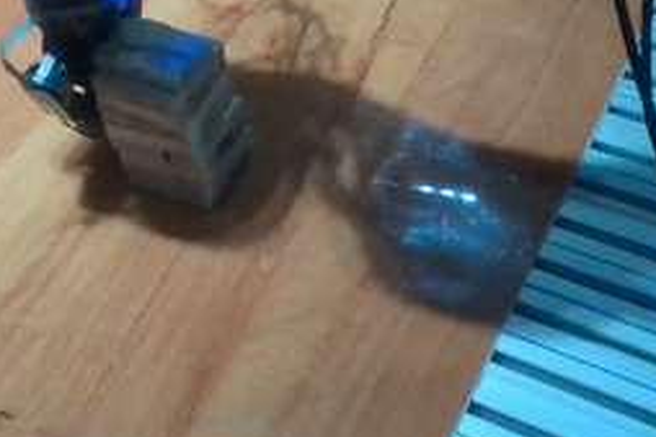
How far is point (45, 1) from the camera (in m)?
0.855
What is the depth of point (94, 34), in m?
0.915
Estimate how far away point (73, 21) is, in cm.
86.6
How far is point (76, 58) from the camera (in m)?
0.902
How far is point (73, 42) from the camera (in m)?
0.892
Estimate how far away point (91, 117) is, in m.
0.959
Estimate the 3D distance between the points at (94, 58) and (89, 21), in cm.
4.8
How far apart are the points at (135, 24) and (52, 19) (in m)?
0.110
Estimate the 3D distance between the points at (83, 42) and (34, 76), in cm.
4.6
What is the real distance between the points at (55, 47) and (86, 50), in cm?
2.5
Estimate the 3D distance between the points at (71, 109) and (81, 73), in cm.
3.4
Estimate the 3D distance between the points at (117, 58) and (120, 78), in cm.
2.8
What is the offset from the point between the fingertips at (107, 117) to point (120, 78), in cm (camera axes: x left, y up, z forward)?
-1.4, 3.1, -1.7
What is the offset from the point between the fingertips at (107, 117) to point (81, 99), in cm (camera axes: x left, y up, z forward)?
0.8, 1.3, -5.7
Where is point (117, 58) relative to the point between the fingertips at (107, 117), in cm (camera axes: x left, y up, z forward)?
-1.7, 4.7, -4.0
